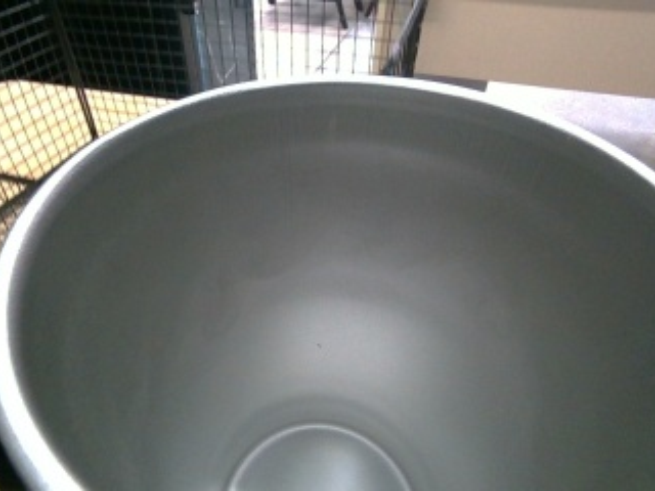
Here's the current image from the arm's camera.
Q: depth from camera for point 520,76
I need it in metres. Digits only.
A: 1.49
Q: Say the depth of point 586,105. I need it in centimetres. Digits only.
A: 216
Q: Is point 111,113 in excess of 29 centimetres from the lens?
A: yep
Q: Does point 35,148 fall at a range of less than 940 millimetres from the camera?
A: yep
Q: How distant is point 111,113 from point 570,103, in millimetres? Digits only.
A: 2209
